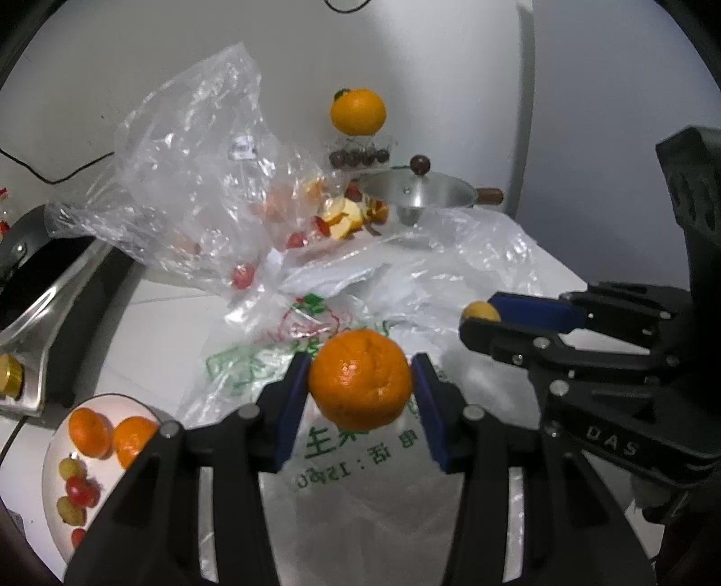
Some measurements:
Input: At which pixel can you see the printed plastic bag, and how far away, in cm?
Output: (356, 446), 16.1 centimeters
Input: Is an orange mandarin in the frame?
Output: Yep.
